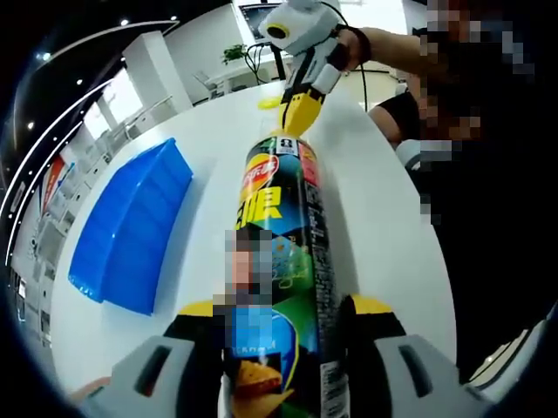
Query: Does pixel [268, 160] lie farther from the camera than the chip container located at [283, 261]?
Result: Yes.
